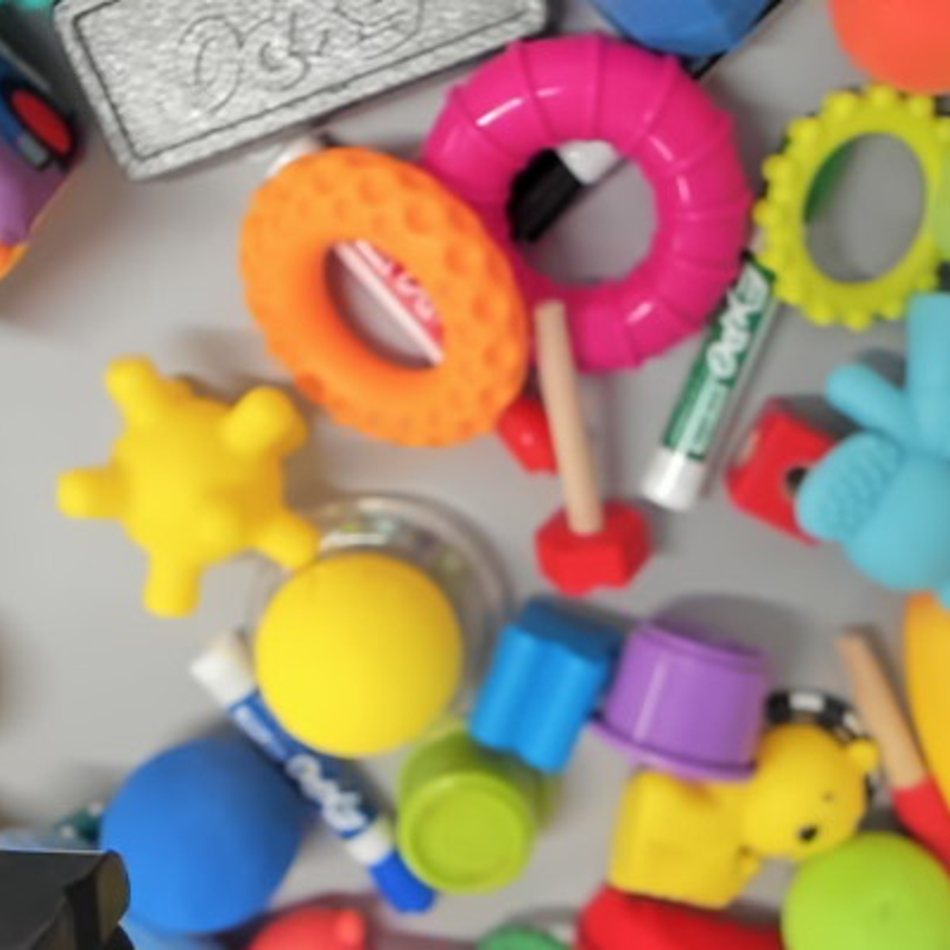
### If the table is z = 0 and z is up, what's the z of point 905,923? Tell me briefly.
Relative to the table, the height of point 905,923 is 5.2 cm.

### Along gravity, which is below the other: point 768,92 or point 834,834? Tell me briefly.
The one that's lower is point 768,92.

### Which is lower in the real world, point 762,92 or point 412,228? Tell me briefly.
The one that's lower is point 762,92.

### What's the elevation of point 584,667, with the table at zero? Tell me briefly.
Measured up from the table, point 584,667 is at 3.3 cm.

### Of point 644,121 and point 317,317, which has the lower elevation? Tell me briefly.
The one that's lower is point 317,317.

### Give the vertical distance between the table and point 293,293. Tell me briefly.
Point 293,293 is 2.2 cm above the table.

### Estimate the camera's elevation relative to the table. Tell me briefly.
The lens's height over the table is 38.1 cm.

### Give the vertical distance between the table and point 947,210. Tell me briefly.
Point 947,210 is 2.4 cm above the table.

